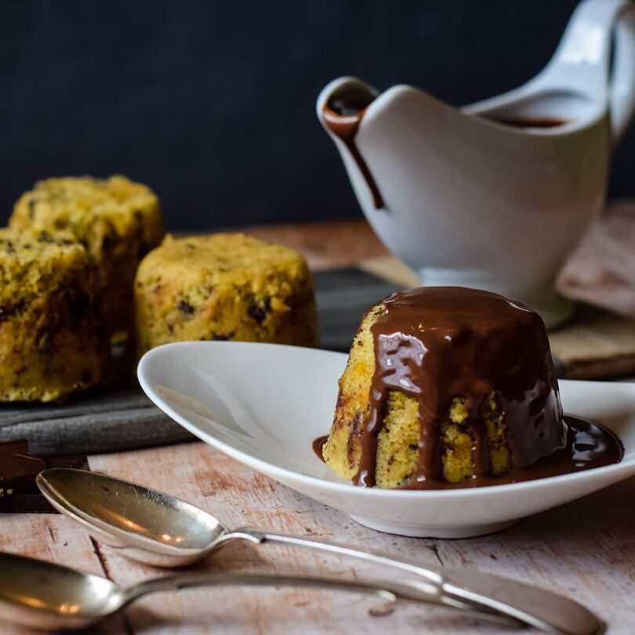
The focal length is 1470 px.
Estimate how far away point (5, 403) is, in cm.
56.9
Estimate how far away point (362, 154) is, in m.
0.625
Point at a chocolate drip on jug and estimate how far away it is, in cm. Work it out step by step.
Pixel: (348, 126)
Edge pixels: (342, 92), (376, 208)
Size in pixels = sqrt((376 - 342)**2 + (208 - 92)**2) = 121 px
True size ~ 5.2 cm
Distance from the camera = focal length * true size / size in pixels = 1470 * 5.2 / 121 = 63.2 cm
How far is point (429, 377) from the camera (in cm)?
46.4
